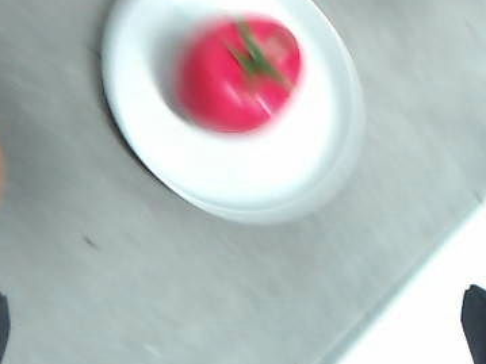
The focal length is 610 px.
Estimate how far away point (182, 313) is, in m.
0.369
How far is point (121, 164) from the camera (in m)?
0.376
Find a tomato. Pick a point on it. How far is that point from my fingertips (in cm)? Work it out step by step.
Where the fingertips would meet: pixel (242, 305), depth: about 12.3 cm
Tomato: pixel (240, 76), depth: about 35.9 cm
Forward = object depth - fingertip depth = 35.9 - 12.3 = 23.6 cm
Right of the fingertips: about 0.1 cm
Down from the fingertips: about -7.7 cm
Distance = sqrt(forward^2 + right^2 + down^2) = sqrt(23.6^2 + 0.1^2 + (-7.7)^2) = 24.8 cm
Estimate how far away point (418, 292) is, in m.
0.452
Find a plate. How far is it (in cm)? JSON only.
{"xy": [316, 172], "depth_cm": 42.9}
